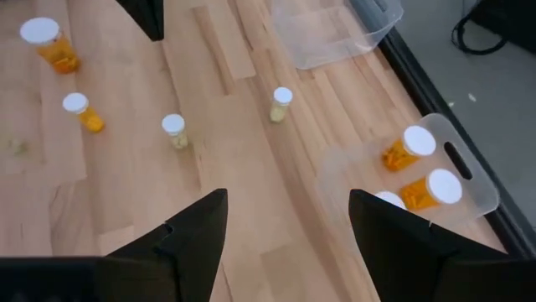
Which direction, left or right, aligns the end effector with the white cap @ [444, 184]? right
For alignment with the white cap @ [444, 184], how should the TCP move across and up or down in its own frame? right 213mm / down 101mm
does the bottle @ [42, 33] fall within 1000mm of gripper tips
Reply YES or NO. YES
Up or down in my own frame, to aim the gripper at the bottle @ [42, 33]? up
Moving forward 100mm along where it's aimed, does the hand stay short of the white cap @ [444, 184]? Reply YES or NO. YES
